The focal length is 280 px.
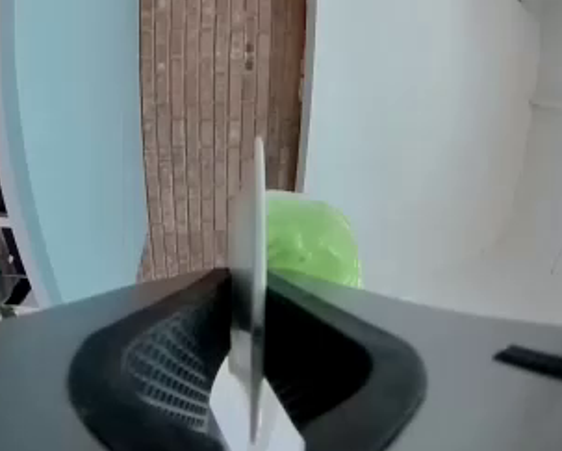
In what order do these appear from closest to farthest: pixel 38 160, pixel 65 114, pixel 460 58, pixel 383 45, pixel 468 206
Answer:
pixel 38 160 → pixel 65 114 → pixel 383 45 → pixel 460 58 → pixel 468 206

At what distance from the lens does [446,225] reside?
63.45 inches

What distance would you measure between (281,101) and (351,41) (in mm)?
368

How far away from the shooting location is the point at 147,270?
4.253 ft

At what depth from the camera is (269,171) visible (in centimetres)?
121.7

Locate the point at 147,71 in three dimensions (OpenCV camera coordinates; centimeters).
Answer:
(-49.2, -55.0, 84.0)

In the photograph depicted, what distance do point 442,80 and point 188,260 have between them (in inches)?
57.69

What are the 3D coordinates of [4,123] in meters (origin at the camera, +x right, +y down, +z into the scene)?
(-0.302, -0.090, 0.204)

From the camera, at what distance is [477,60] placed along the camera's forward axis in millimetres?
1106

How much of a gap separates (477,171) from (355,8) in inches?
46.72

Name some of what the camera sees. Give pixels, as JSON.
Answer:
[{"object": "cabbage", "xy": [312, 242]}, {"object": "plate", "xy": [256, 193]}]

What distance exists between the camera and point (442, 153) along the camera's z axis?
4.310 ft

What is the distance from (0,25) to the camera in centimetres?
14.6

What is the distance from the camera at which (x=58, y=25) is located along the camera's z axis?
24.7cm

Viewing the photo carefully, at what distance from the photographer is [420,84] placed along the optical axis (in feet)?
3.53

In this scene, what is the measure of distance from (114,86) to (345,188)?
990mm

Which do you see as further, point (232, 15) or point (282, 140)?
point (282, 140)

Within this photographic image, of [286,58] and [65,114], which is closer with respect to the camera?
[65,114]
